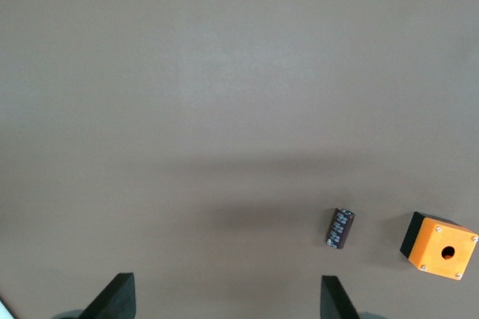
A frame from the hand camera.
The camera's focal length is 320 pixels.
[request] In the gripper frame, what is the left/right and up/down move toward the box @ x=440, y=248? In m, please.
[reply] right by 0.299 metres and down by 0.099 metres
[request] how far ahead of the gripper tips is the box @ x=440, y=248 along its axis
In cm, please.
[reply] approximately 30.4 centimetres
